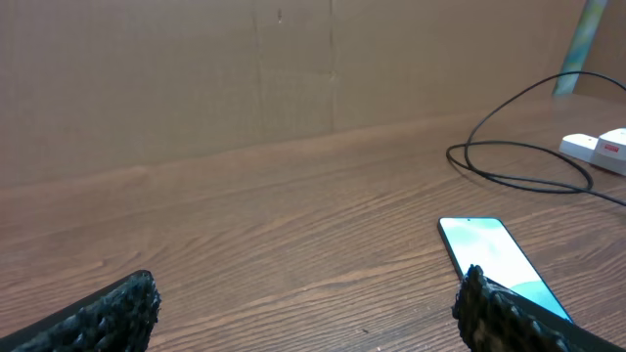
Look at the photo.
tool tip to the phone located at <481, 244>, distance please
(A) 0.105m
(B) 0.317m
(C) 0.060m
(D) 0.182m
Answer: (B) 0.317m
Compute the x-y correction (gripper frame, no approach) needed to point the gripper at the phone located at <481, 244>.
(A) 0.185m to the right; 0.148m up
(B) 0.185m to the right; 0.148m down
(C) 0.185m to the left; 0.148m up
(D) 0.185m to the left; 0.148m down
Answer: (B) 0.185m to the right; 0.148m down
